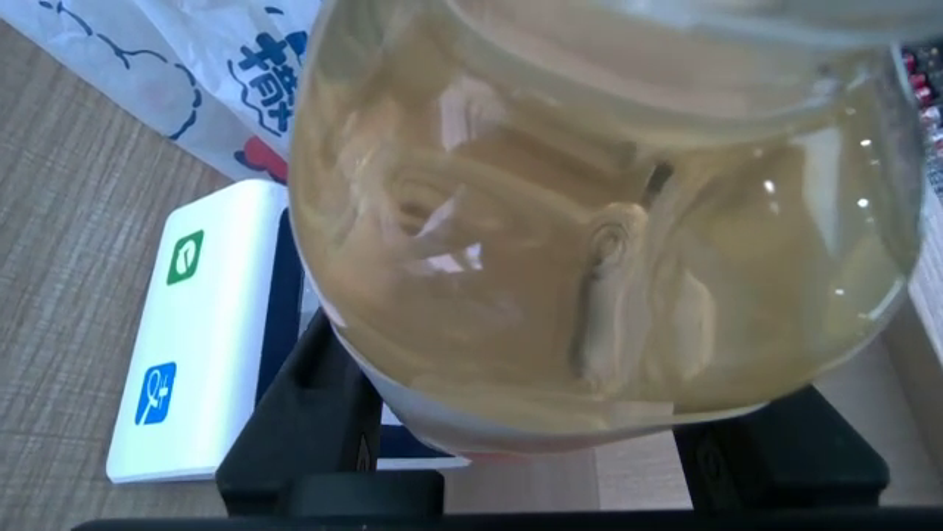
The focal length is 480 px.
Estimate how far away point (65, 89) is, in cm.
16.4
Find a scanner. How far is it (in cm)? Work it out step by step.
Pixel: (199, 354)
Endpoints: (187, 479), (262, 180)
Size in the image = sqrt((262 - 187)^2 + (479 - 180)^2) = 308 px
Physical size: about 9.1 cm
Distance from the camera = focal length * physical size / size in the image = 480 * 9.1 / 308 = 14.2 cm
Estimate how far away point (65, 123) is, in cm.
16.1
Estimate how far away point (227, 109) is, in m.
0.188
